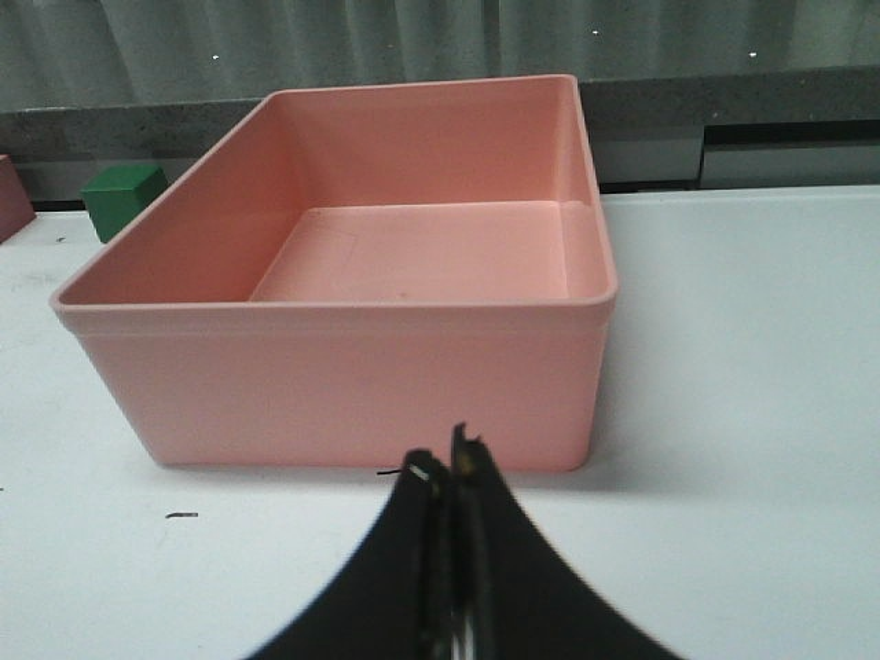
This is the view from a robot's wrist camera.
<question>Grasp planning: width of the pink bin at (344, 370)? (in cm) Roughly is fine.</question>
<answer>24</answer>
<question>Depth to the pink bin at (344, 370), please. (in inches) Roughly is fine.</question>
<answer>11</answer>
